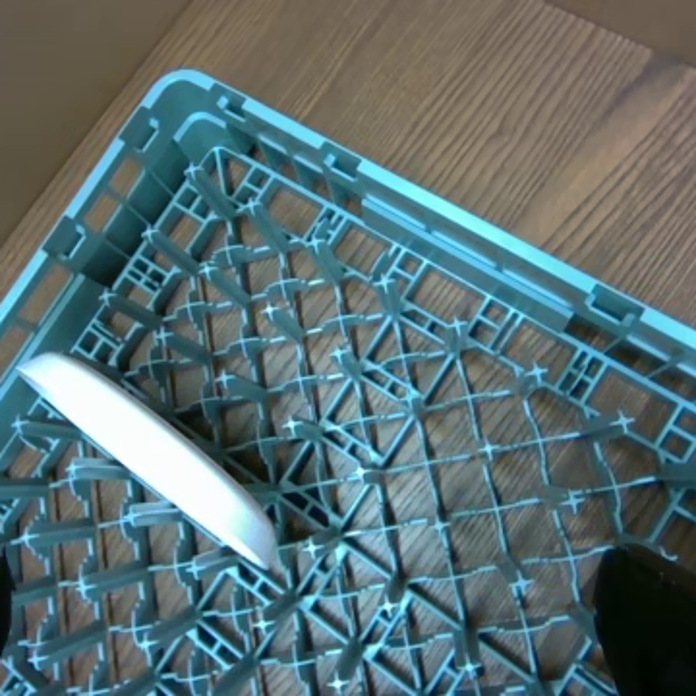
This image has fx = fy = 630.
Q1. Which direction and how far sideways to align the fingertips with the teal tray located at 476,424?
A1. 11.9 centimetres right.

Q2. Report the distance the teal tray located at 476,424 lies ahead of the fingertips along the gripper's heading.
A2. 30.3 centimetres.

